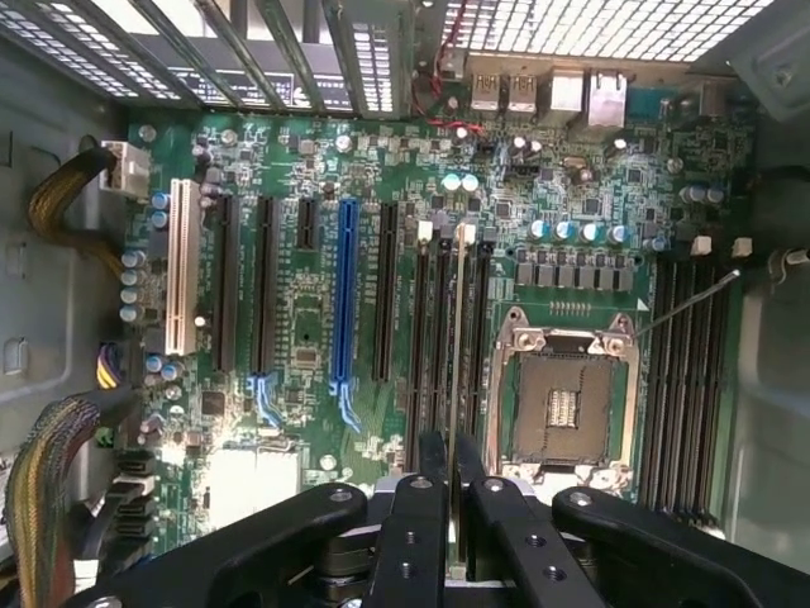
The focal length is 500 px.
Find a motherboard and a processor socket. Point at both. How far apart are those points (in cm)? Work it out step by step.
Motherboard: pixel (305, 329), depth ~ 25.6 cm
Processor socket: pixel (563, 399), depth ~ 25.8 cm
Difference across the image ~ 13.8 cm
Depth difference = 25.8 - 25.6 = 0.2 cm
Total distance = sqrt(difference across the image**2 + depth difference**2) = sqrt(13.8**2 + 0.2**2) = 13.8 cm
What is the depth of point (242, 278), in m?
0.25
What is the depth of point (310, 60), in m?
0.20
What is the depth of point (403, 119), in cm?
24.8
